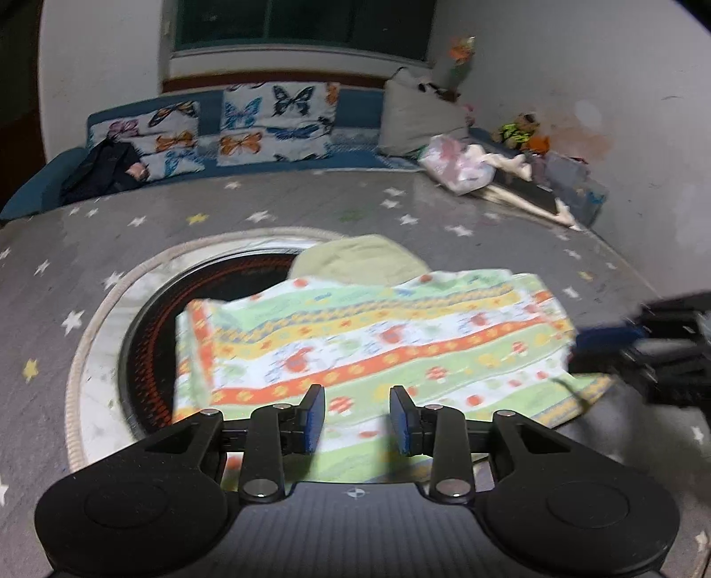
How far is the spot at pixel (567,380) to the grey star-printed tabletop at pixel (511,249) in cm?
22.0cm.

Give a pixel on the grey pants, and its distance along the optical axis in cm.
No grey pants visible.

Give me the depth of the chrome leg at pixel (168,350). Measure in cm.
No chrome leg in view.

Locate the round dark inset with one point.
(147,338)

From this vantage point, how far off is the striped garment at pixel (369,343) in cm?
21.5cm.

